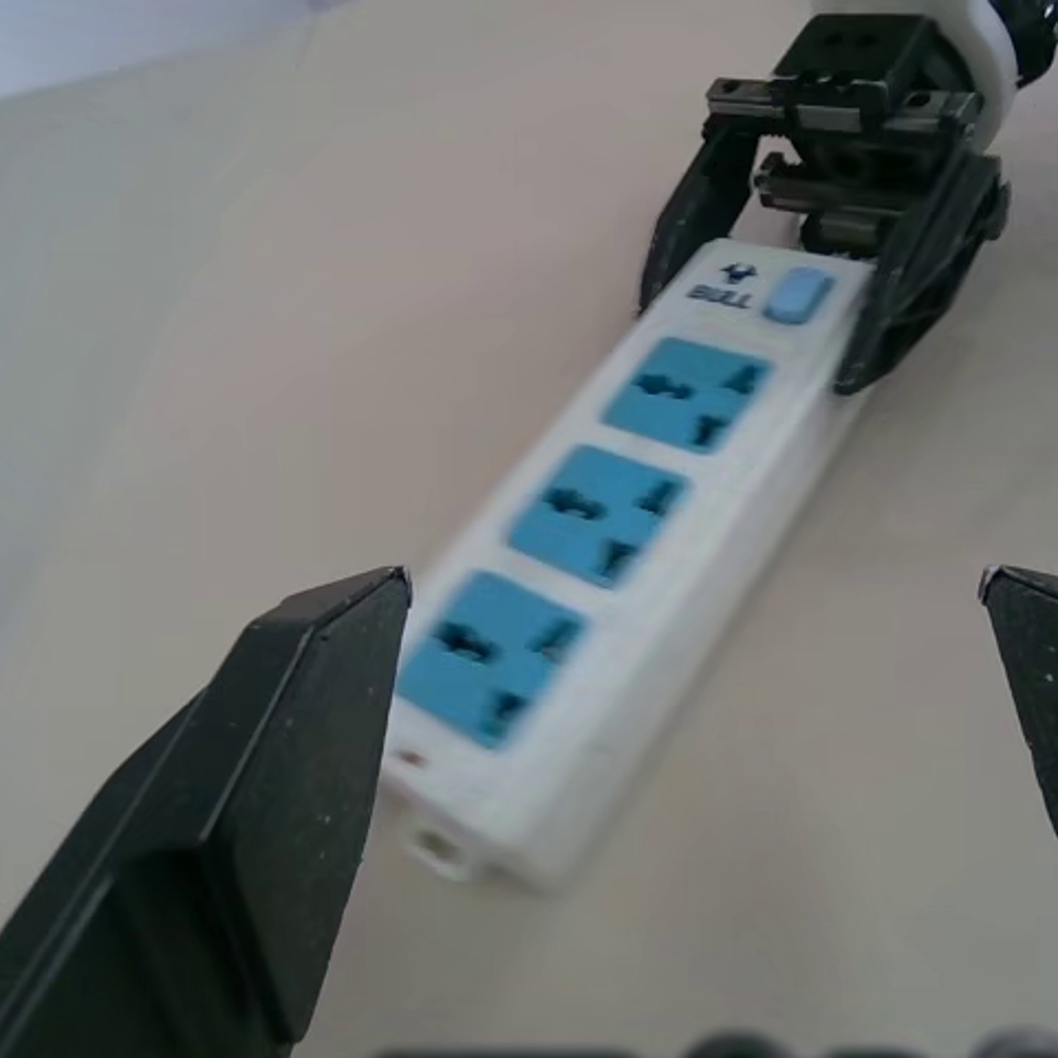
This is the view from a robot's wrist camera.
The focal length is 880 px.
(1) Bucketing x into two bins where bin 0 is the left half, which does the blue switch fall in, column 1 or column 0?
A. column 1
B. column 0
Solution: A. column 1
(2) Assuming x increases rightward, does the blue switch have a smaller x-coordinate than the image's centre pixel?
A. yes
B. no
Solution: B. no
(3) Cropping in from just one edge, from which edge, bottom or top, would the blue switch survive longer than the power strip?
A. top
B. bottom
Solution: B. bottom
